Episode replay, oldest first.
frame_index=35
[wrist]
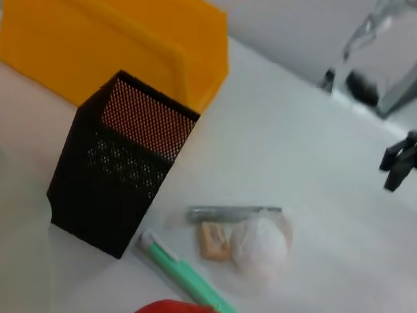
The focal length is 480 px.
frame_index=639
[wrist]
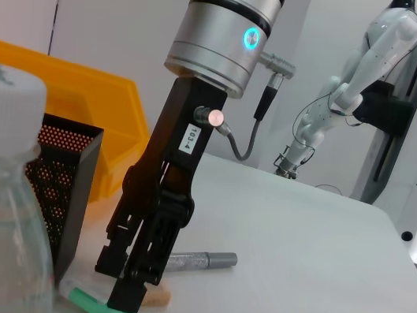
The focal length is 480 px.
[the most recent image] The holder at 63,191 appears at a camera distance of 30.2 centimetres.
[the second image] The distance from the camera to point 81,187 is 32.8 centimetres.
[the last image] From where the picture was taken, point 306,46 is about 238.3 centimetres away.
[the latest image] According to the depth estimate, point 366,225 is 66.2 centimetres from the camera.
